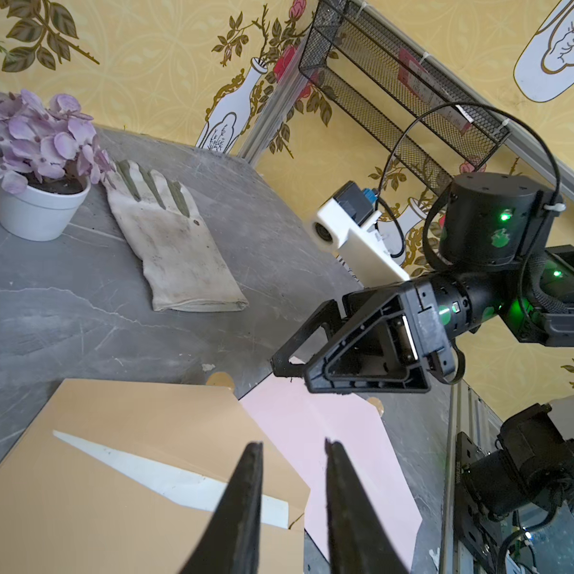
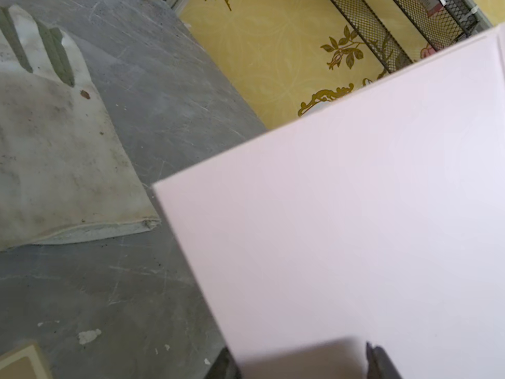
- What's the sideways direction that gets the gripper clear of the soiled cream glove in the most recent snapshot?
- Right.
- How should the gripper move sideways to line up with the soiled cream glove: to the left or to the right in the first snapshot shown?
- Left.
